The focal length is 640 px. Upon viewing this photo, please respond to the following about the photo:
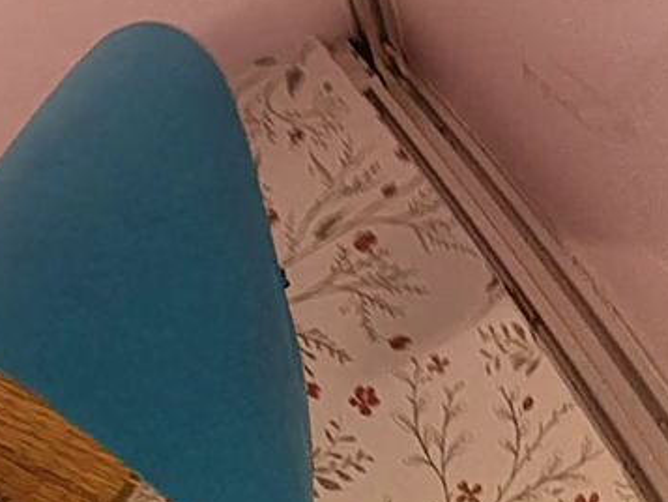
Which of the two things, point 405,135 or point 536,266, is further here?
point 405,135

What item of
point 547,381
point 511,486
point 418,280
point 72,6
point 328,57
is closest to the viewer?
point 511,486

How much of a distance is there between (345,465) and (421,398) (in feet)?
0.183

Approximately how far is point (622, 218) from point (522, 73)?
10.0cm

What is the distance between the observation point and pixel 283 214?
1.428 ft

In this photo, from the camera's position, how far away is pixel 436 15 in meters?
0.426

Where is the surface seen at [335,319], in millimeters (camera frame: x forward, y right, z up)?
(383, 1, -41)

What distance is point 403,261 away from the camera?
392 mm

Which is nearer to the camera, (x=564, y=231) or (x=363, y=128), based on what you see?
(x=564, y=231)

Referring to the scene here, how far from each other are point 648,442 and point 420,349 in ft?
0.459

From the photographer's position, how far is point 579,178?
0.347m

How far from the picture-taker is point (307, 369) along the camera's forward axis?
1.211ft

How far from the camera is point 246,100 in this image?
0.506 meters

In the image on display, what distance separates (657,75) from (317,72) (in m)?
0.321

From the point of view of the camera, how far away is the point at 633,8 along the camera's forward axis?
0.218m

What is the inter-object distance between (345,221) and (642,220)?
19.2 cm

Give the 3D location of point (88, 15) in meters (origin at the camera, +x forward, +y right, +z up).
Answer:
(0.436, -0.185, 0.178)

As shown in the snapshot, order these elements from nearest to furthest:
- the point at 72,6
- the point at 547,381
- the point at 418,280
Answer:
the point at 547,381
the point at 418,280
the point at 72,6

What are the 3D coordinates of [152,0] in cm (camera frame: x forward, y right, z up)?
(45.1, -13.9, 19.2)

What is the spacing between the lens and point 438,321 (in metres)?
0.365

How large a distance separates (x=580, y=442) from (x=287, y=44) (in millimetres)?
397

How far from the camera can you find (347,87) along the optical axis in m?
0.485

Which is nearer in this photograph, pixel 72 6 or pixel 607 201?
pixel 607 201
